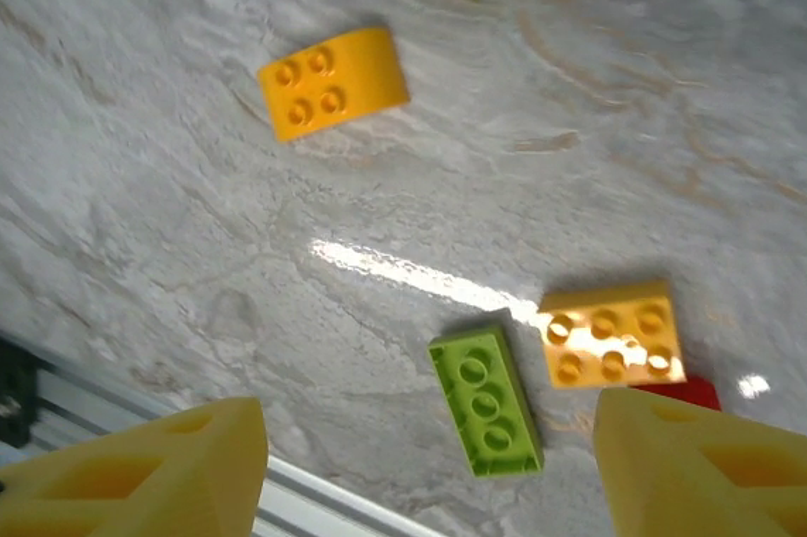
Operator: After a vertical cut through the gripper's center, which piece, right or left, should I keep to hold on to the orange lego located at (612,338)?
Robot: right
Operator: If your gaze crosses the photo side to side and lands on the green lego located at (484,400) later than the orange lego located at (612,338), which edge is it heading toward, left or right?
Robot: left
